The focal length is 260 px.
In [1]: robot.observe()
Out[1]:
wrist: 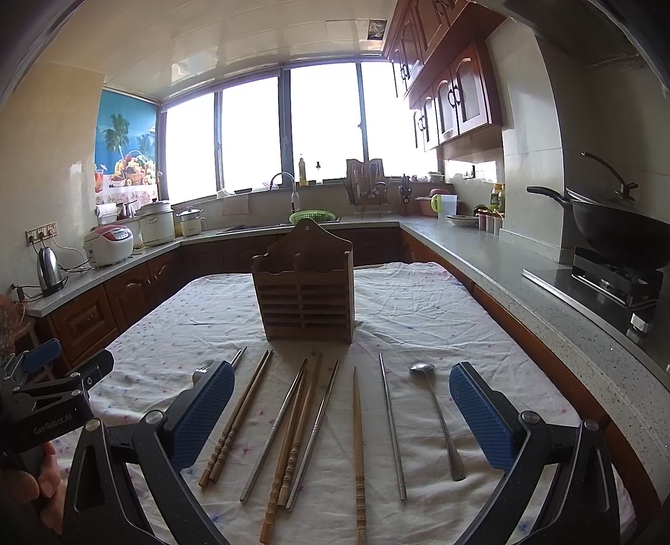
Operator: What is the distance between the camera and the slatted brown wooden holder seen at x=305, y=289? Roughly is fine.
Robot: Approx. 0.37 m
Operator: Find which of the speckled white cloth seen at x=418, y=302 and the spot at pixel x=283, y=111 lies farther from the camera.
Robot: The spot at pixel x=283, y=111
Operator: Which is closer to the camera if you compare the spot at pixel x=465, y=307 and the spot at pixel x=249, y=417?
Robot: The spot at pixel x=249, y=417
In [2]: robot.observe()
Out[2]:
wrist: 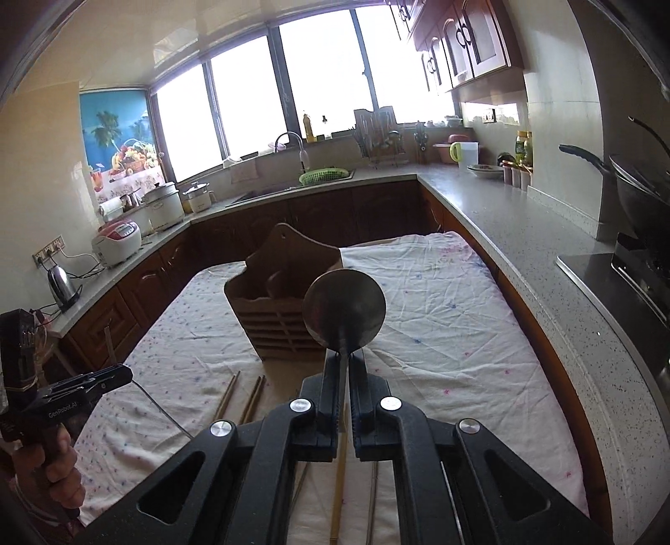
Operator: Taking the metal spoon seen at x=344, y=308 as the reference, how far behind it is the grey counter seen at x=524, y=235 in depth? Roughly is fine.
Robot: Approx. 0.35 m
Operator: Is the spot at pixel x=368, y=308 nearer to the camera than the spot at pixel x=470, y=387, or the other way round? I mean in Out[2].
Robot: The spot at pixel x=368, y=308
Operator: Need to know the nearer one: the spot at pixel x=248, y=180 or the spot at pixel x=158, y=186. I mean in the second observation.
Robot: The spot at pixel x=158, y=186
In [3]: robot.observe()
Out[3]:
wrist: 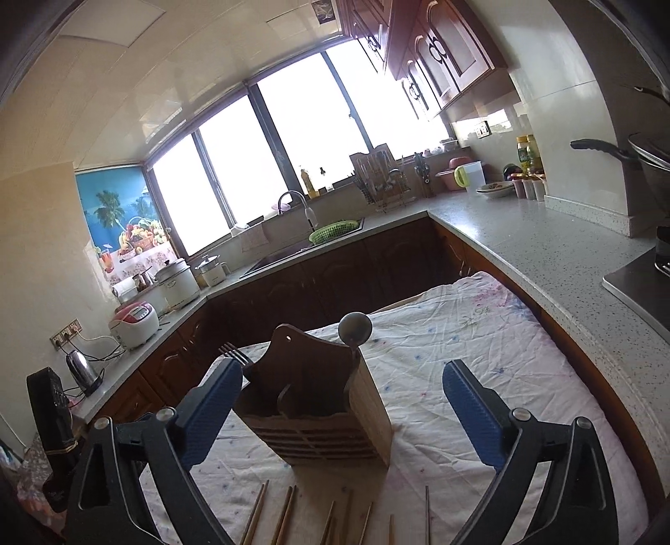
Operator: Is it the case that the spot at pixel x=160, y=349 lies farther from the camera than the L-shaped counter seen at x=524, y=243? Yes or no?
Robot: Yes
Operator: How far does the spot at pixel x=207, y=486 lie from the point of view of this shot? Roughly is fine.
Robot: Approx. 0.28 m
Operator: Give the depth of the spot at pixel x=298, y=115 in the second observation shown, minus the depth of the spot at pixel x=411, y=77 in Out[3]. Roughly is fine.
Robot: 0.58 m
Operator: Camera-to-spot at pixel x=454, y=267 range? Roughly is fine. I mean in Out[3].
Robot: Approx. 1.01 m
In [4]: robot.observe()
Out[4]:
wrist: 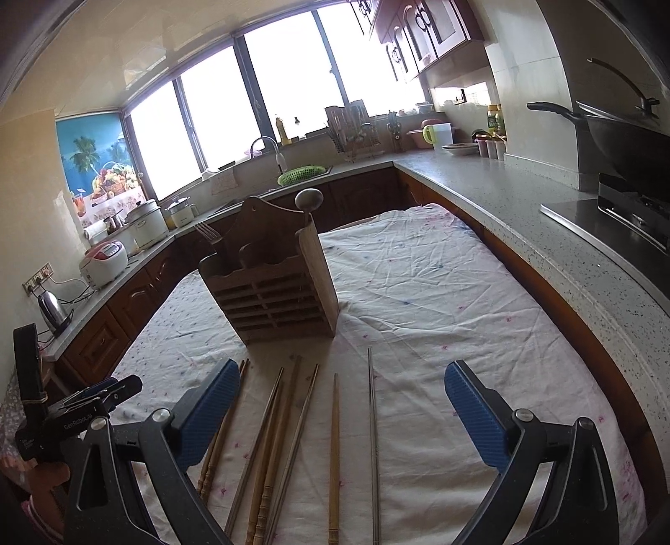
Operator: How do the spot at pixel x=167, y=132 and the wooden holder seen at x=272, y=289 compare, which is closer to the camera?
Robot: The wooden holder seen at x=272, y=289
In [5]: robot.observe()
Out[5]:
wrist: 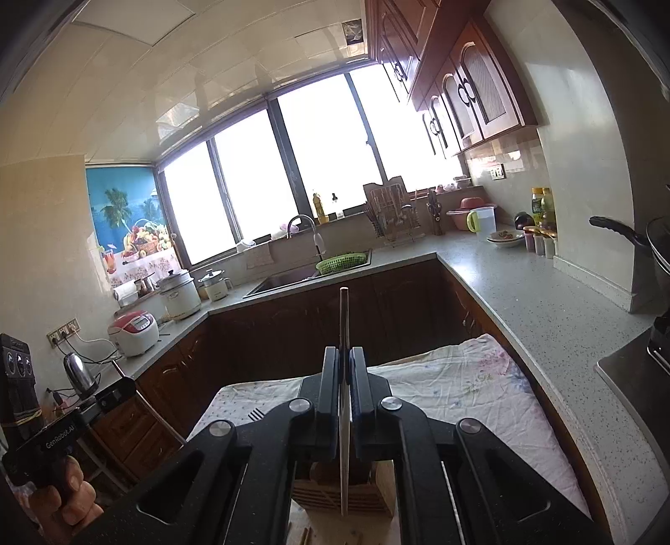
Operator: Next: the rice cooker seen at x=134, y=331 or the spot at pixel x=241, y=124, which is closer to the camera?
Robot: The rice cooker seen at x=134, y=331
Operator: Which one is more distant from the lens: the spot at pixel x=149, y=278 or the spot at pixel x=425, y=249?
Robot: The spot at pixel x=149, y=278
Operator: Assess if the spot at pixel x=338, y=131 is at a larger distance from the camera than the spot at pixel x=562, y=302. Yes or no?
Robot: Yes
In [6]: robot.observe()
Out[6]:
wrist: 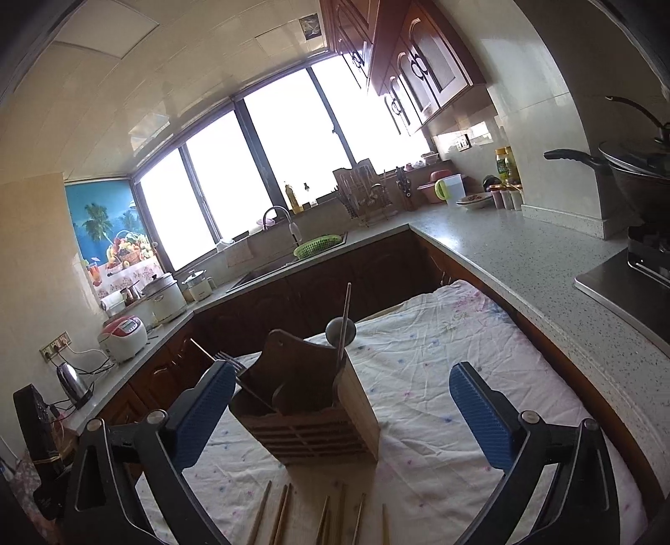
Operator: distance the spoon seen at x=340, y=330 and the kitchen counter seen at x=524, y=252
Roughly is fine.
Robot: Approx. 0.48 m
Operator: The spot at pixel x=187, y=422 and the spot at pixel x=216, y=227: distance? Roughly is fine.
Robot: Approx. 2.33 m
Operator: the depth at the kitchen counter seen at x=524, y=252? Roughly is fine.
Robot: Approx. 0.48 m
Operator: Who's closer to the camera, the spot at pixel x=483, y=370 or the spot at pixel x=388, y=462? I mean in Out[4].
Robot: The spot at pixel x=388, y=462
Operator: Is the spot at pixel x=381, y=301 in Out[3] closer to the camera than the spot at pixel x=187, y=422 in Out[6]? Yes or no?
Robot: No
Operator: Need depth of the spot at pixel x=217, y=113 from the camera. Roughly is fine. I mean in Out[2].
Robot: Approx. 1.68 m
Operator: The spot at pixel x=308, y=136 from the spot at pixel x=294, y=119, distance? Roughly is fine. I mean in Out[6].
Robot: Approx. 0.21 m
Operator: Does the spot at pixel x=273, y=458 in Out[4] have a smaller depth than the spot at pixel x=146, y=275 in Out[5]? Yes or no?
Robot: Yes
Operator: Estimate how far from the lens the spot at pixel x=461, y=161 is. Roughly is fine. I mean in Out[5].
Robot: Approx. 1.65 m
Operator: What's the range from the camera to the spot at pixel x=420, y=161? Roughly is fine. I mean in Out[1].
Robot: Approx. 1.93 m
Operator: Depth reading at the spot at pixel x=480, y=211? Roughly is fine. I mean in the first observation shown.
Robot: Approx. 1.05 m
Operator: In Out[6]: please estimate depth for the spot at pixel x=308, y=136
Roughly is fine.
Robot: Approx. 1.78 m
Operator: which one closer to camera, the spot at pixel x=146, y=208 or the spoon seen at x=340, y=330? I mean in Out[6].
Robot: The spoon seen at x=340, y=330
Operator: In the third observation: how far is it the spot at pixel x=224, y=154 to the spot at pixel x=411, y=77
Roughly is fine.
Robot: Approx. 1.62 m
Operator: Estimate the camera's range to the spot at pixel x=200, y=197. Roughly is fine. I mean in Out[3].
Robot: Approx. 2.03 m
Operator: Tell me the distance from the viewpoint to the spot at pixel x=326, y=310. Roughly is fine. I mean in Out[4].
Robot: Approx. 0.31 m
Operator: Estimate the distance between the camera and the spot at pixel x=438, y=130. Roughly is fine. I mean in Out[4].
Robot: Approx. 1.06 m
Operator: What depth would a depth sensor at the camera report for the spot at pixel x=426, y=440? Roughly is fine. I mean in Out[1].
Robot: Approx. 0.21 m
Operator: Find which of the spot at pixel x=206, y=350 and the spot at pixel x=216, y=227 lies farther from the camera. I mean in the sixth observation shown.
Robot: The spot at pixel x=216, y=227
